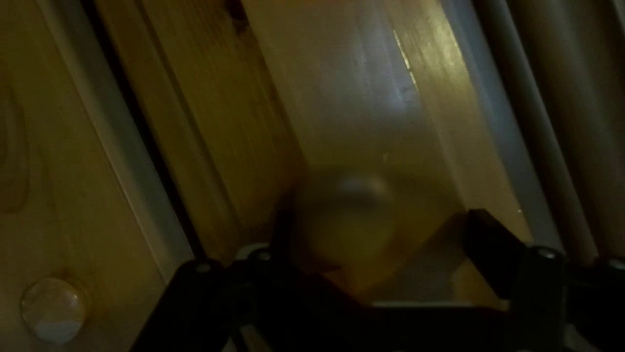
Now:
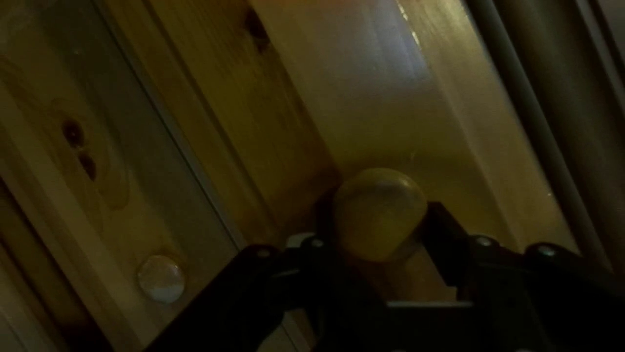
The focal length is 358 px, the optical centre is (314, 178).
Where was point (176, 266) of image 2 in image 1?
[74, 294]
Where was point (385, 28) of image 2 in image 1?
out of view
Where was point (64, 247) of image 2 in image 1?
out of view
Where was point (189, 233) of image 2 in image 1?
[101, 252]
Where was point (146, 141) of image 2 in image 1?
[59, 127]
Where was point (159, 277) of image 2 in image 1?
[50, 307]
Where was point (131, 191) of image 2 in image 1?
[31, 190]
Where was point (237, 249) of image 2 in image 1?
[161, 278]
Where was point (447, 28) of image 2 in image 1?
out of view
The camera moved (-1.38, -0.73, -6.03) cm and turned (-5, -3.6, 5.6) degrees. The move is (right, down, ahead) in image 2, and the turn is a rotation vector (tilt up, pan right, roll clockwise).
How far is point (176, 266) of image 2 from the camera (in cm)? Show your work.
Same point in image 1: (74, 294)
Lens distortion: small
With the camera's turn undone = (74, 294) rotated by (5, 3.6, -5.6) degrees = (121, 277)
Disparity in x = 121 - 176 = -55 px
Pixels from centre = 121 - 314 = -193 px
Depth = (focal length * move right - pixels from centre * move ahead) / disparity = (358 * (-1.38) - (-193) * (-6.03)) / (-55) = (-494.04 - 1163.79) / (-55) = -1657.83 / (-55) = 30.1 cm
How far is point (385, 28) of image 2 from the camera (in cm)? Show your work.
Same point in image 1: out of view, so can't triangulate
Depth ≈ 16.4 cm
